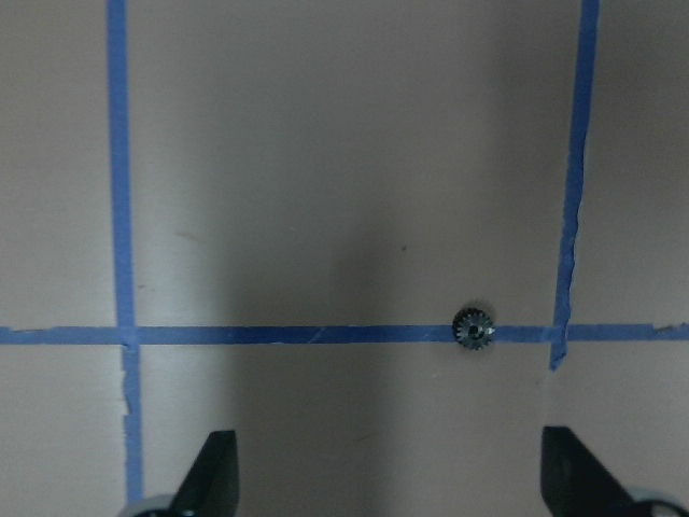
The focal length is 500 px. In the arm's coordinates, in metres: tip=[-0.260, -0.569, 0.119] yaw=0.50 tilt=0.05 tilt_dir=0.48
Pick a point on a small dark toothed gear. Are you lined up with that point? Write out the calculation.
Small dark toothed gear: at (472, 325)
Where the gripper would land: (359, 336)
Gap right in the picture ≈ 0.064 m
Gap up in the picture ≈ 0.005 m
Picture right, in the arm's axes = (cos(yaw), sin(yaw)) = (cos(0.50), sin(0.50)) = (0.878, 0.479)
Picture up, in the arm's axes = (-sin(yaw), cos(yaw)) = (-0.479, 0.878)
Move = gap right * picture right + gap up * picture up = 0.064 * (0.878, 0.479) + 0.005 * (-0.479, 0.878) = (0.054, 0.035) m
Goal = tip + move = (-0.260, -0.569) + (0.054, 0.035) = (-0.206, -0.534) m
Length of the move = sqrt(0.054^2 + 0.035^2) = 0.064 m
Lined up (within 0.02 m)? 0.064 >= 0.02, so no
